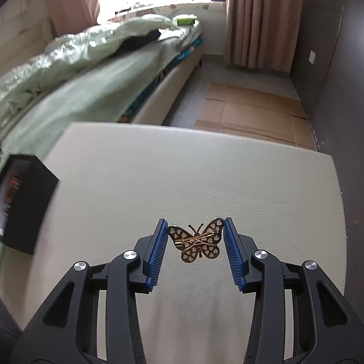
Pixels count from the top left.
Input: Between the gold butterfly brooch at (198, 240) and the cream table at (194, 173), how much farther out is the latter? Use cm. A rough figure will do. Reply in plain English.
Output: The depth gap between the gold butterfly brooch at (198, 240) and the farther cream table at (194, 173) is 7 centimetres.
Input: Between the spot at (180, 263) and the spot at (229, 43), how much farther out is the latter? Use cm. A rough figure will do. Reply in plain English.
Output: The depth gap between the spot at (180, 263) and the farther spot at (229, 43) is 90 centimetres.
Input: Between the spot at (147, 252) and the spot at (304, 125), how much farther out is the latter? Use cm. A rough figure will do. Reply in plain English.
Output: The depth gap between the spot at (147, 252) and the farther spot at (304, 125) is 73 centimetres.
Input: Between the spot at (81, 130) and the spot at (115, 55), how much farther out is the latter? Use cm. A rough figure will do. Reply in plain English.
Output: The depth gap between the spot at (81, 130) and the farther spot at (115, 55) is 25 centimetres.
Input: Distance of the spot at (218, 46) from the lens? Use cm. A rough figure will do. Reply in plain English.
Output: From the viewpoint of this photo, the spot at (218, 46) is 118 centimetres away.
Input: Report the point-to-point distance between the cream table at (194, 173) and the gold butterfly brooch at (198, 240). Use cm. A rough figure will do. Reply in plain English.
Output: The actual distance between the cream table at (194, 173) and the gold butterfly brooch at (198, 240) is close to 8 centimetres.
